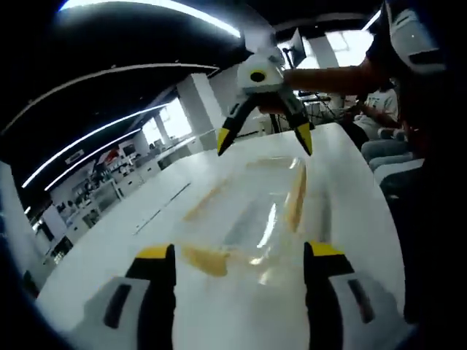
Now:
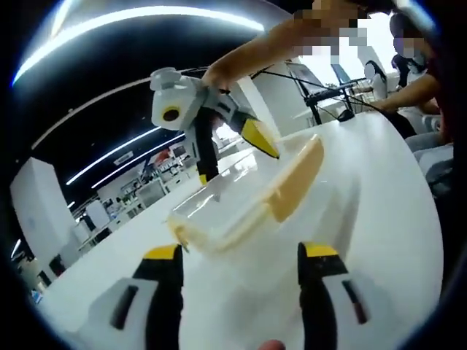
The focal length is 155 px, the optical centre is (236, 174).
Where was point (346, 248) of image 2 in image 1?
[330, 242]
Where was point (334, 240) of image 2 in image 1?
[320, 238]
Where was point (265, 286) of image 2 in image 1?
[281, 279]
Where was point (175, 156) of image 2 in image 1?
[125, 155]
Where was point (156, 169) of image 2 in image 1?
[106, 168]
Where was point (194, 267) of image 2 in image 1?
[202, 278]
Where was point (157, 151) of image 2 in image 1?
[108, 149]
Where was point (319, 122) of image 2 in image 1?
[276, 128]
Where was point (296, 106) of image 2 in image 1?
hidden
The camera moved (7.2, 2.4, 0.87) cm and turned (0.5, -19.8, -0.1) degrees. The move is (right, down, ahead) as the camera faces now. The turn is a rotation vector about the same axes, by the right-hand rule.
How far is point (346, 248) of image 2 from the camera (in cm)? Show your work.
Same point in image 1: (330, 242)
Lens distortion: too large to triangulate
Depth ≈ 9.9 cm
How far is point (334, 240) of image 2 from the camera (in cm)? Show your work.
Same point in image 1: (320, 238)
Lens distortion: too large to triangulate
Depth ≈ 11.5 cm
